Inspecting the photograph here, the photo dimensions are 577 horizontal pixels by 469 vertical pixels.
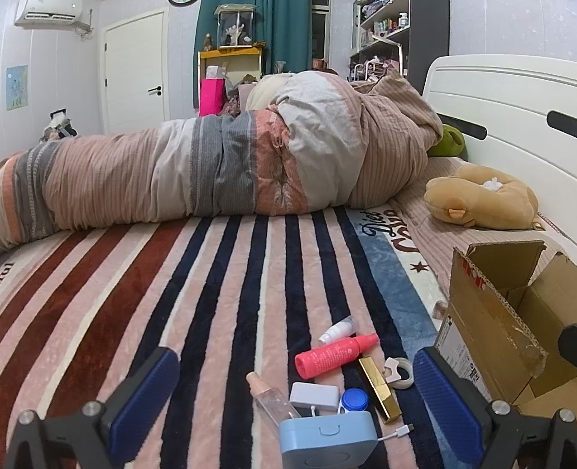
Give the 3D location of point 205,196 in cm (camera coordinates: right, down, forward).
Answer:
(-19.2, -9.1, 62.3)

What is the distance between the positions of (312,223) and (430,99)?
1.101 m

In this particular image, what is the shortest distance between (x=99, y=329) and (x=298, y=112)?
1.897 ft

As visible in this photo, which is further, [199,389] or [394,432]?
[199,389]

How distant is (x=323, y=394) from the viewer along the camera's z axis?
268 mm

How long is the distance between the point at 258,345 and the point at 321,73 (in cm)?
66.3

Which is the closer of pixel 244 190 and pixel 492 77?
pixel 244 190

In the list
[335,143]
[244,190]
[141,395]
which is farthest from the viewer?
[244,190]

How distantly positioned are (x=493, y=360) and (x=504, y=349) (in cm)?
2.2

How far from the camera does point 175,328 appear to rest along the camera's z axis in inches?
14.21

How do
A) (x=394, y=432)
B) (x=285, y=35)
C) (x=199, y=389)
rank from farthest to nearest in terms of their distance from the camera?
(x=285, y=35) > (x=199, y=389) > (x=394, y=432)

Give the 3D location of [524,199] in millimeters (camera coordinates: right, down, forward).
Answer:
(559, -106, 483)

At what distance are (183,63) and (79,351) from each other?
3.142 m

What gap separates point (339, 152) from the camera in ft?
1.917

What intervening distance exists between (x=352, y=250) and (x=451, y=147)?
0.587 m

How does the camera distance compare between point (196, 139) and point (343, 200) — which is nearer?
point (196, 139)

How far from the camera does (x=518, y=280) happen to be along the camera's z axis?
0.847 ft

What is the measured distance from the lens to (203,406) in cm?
25.7

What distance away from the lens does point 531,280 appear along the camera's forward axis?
10.50 inches

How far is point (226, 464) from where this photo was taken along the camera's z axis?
0.197m

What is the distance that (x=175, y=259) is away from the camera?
1.709ft

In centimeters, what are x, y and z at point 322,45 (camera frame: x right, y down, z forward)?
(34.3, -206.1, 247.4)

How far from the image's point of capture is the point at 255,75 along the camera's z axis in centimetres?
250.2
